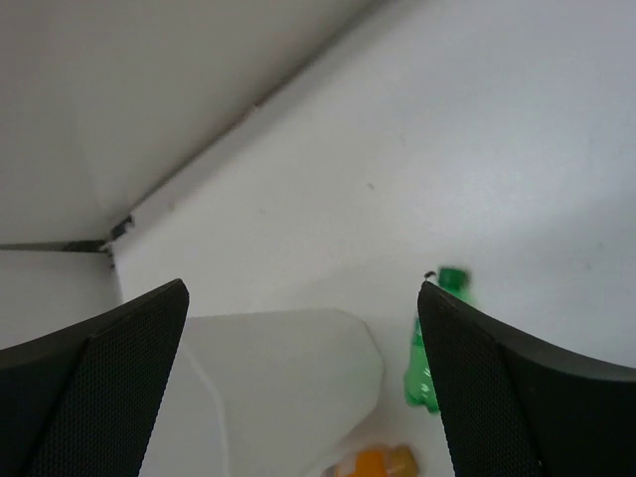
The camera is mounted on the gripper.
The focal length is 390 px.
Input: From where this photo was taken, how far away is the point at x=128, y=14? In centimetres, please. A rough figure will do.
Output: 43
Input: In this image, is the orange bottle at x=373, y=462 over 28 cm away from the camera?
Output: Yes
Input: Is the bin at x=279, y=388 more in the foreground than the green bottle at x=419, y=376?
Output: Yes
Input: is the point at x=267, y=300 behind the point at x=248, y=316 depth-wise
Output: Yes
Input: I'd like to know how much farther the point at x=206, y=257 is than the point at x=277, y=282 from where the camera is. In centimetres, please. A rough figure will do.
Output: 11
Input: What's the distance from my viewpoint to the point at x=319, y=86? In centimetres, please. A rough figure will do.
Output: 57
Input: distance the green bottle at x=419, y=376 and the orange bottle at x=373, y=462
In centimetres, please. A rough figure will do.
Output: 15
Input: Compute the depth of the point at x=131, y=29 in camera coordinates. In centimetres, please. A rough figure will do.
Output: 45
